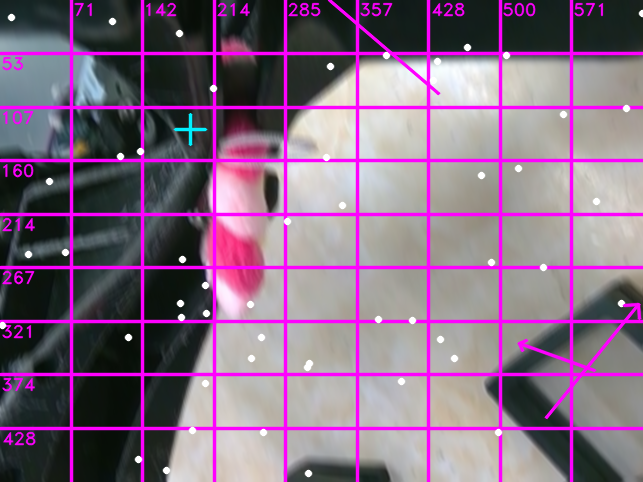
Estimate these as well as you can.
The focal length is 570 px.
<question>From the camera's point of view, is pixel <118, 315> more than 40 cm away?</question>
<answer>Nope</answer>
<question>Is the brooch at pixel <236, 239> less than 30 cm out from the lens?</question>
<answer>Yep</answer>
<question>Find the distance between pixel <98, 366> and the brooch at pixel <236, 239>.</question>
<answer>Approximately 9.2 cm</answer>
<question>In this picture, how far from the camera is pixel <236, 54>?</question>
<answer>Approximately 12.2 cm</answer>
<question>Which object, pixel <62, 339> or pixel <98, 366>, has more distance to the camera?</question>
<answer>Pixel <98, 366></answer>
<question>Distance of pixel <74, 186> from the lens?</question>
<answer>Approximately 18.3 cm</answer>
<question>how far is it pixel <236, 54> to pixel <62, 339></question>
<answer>Approximately 9.6 cm</answer>
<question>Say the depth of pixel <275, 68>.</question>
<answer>Approximately 8.7 cm</answer>
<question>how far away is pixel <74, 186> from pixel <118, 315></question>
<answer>Approximately 5.0 cm</answer>
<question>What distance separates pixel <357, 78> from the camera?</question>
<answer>Approximately 9.2 cm</answer>
